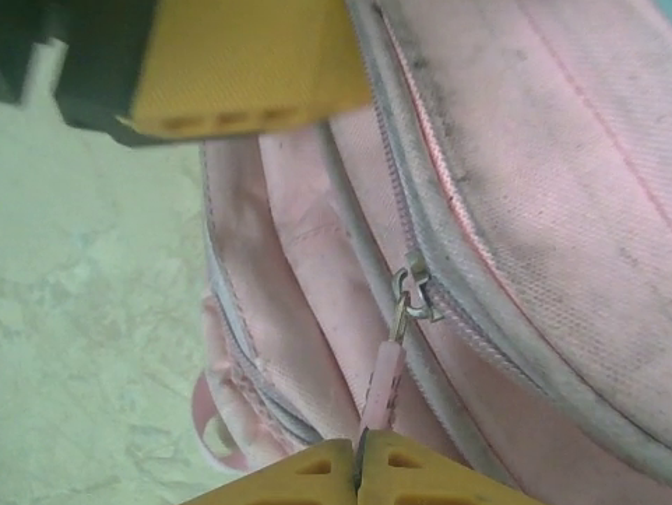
Comparing how far the spot at pixel (x=173, y=185) and the spot at pixel (x=38, y=150) are from the camera, the farther is the spot at pixel (x=38, y=150).
Between the spot at pixel (x=284, y=487) and the spot at pixel (x=88, y=210), the one lying at greater depth is the spot at pixel (x=88, y=210).
The spot at pixel (x=113, y=333) sits 27.1 cm from the camera.
